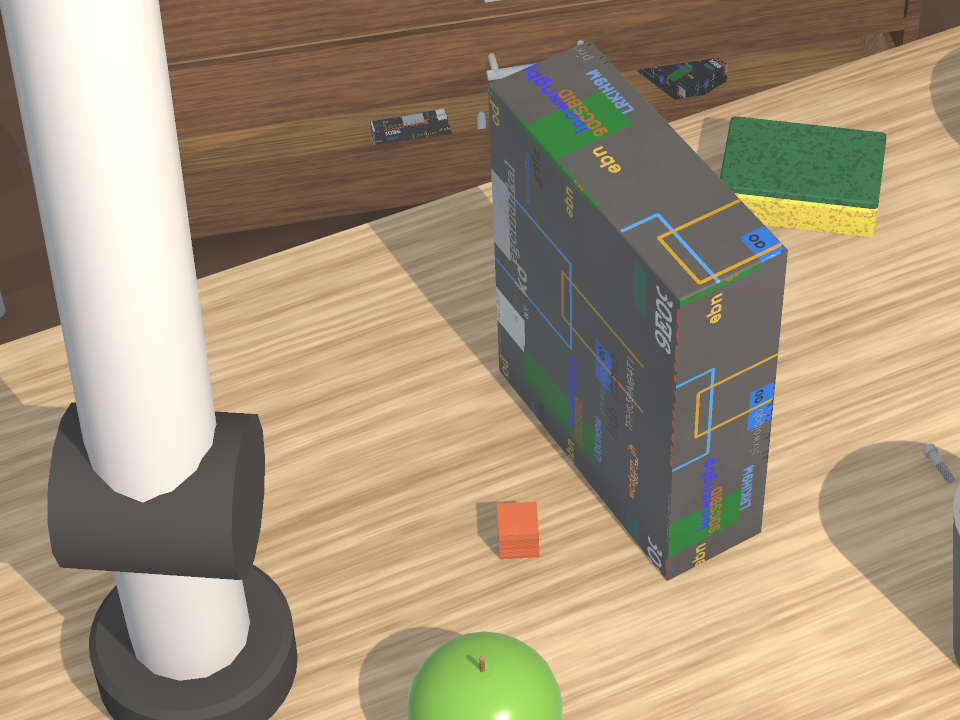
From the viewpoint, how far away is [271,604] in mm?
1216

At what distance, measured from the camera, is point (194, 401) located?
1.06 metres

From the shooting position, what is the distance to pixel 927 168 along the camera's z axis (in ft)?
4.76

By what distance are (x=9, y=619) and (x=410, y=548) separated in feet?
0.70

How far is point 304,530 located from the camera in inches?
50.77

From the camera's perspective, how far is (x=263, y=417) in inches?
52.83

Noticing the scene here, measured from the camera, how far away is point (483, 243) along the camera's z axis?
56.04 inches

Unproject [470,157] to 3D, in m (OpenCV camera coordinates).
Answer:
(-0.011, -0.227, 2.687)

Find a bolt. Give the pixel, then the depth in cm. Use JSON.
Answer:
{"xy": [938, 462], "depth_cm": 129.8}

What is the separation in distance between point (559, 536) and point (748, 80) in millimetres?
1639

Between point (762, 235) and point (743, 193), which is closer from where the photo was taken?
point (762, 235)

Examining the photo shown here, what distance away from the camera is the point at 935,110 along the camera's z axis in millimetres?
1485

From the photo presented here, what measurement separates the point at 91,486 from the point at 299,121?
1.77 metres

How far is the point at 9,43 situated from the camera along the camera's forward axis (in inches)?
36.68

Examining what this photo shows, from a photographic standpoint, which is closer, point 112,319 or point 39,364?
point 112,319

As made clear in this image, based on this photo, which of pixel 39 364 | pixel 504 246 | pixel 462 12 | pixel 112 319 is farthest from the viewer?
pixel 462 12

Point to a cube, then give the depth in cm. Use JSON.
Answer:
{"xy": [518, 530], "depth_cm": 125.9}

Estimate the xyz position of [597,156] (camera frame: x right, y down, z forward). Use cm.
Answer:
(5.6, -9.8, 115.5)

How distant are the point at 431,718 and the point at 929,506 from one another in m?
0.31
